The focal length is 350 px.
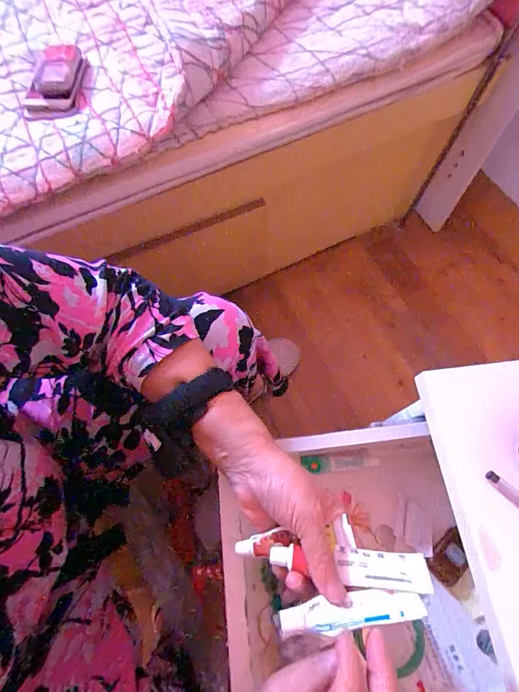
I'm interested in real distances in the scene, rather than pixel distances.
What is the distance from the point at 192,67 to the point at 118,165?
17.0 cm

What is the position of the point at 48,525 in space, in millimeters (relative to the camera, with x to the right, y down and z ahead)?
(-209, 178, 349)

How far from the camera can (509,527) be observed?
11.59 inches

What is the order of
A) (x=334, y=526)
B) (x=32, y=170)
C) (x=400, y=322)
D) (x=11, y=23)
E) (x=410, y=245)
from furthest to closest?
1. (x=410, y=245)
2. (x=400, y=322)
3. (x=11, y=23)
4. (x=32, y=170)
5. (x=334, y=526)

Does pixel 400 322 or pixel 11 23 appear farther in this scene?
pixel 400 322

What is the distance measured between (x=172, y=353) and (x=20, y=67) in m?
0.599

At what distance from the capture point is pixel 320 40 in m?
0.561

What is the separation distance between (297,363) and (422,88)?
591mm

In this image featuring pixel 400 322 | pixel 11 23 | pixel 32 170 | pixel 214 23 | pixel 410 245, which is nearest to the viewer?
pixel 32 170

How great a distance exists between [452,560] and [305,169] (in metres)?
0.632

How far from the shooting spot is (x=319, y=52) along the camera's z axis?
1.823 feet

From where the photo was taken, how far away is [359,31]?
0.560m

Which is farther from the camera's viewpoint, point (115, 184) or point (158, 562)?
point (158, 562)

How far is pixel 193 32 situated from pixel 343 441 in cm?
61.8

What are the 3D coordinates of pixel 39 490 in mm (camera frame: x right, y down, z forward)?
(-209, 137, 335)

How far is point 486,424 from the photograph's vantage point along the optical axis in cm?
33.3

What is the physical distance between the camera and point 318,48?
0.558 m

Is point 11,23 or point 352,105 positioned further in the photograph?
point 11,23

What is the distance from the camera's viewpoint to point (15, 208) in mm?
456

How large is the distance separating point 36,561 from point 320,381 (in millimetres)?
680

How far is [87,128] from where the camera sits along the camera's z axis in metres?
0.486

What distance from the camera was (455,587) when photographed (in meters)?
0.409

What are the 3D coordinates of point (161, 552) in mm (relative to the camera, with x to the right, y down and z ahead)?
(-170, 357, 610)
